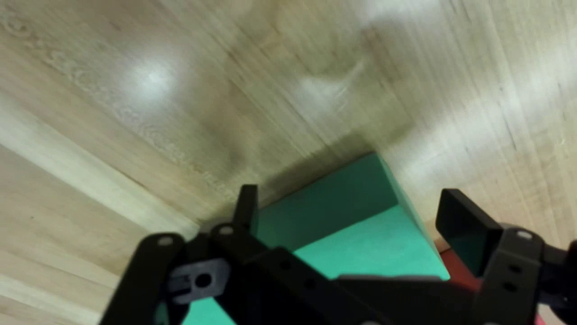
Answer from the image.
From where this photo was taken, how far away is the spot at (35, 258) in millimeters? 208 mm
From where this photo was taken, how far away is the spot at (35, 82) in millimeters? 136 mm
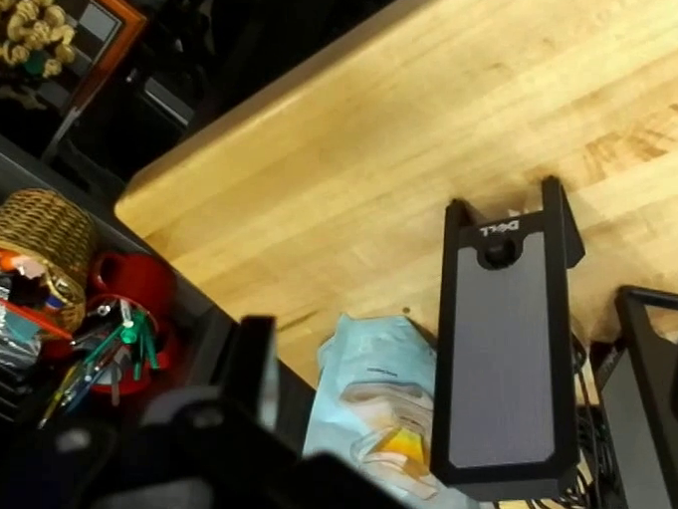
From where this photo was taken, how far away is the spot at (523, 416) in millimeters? 311 mm
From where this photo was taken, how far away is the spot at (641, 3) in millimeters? 324 mm
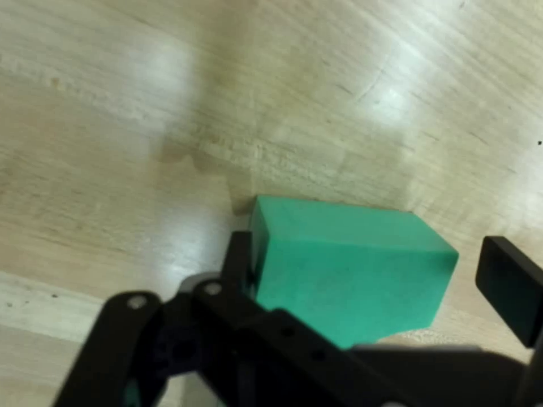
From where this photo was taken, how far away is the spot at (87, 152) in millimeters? 158 mm
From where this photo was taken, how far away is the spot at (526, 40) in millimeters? 163 mm
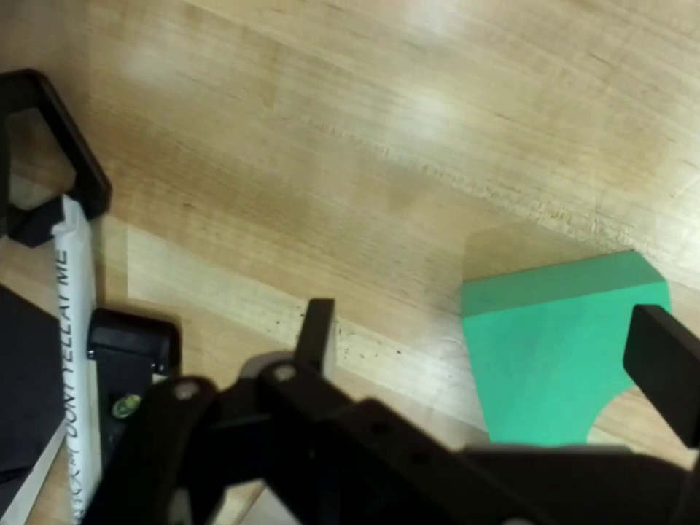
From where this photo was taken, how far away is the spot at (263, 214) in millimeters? 249 mm
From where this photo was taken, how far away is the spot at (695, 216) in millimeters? 208 mm
